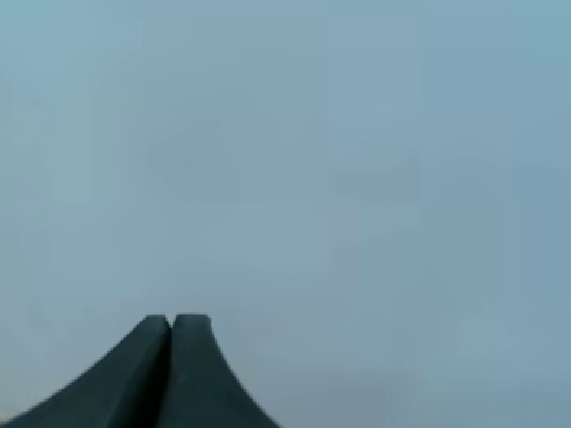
- 3D distance between the spot at 71,197 and the spot at 310,99 (inches): 6
- sensor-to-spot at 370,259 distance (inches): 8
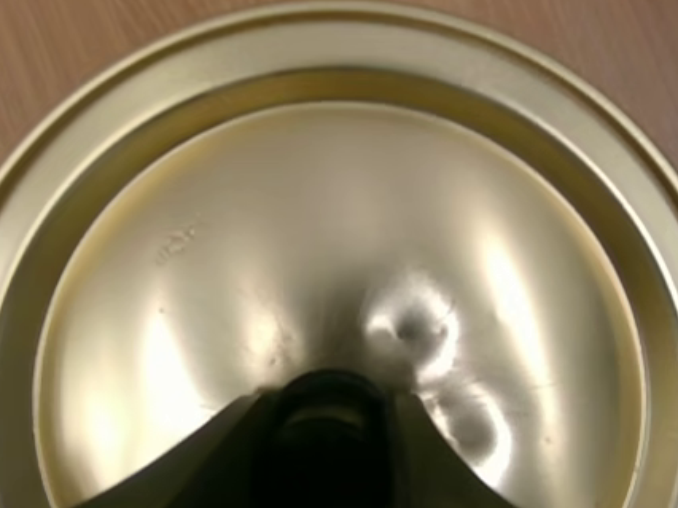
- 3D distance between the spot at 467,381 and the spot at 120,419 (inches): 3
- sensor-to-spot at 346,300 distance (inches): 6
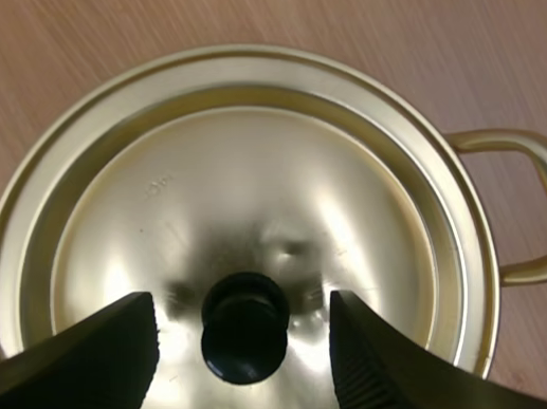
- 3D distance between the spot at 307,0 and the spot at 71,129 (inches): 5
- sensor-to-spot at 314,44 distance (inches): 8
